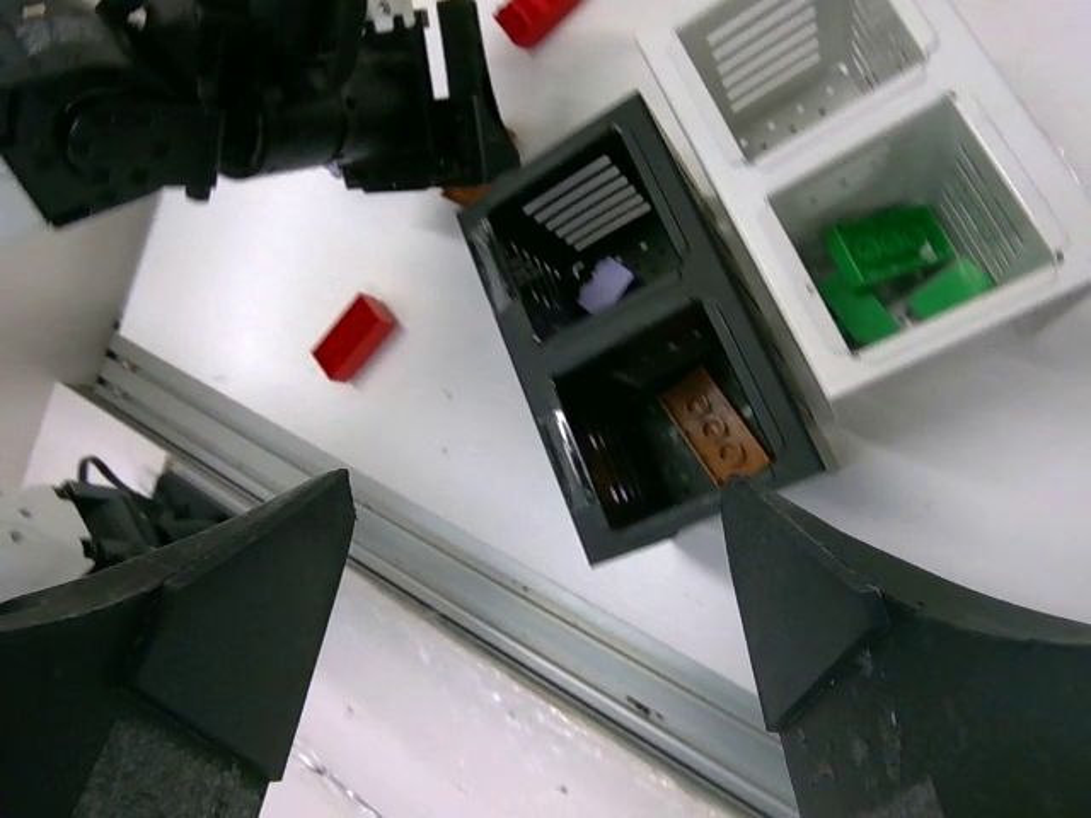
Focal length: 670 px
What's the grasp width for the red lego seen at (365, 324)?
36 millimeters.

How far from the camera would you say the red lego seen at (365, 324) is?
496 millimeters.

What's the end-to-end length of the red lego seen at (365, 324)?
70 millimeters.

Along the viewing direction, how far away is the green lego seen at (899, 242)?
319 millimeters.

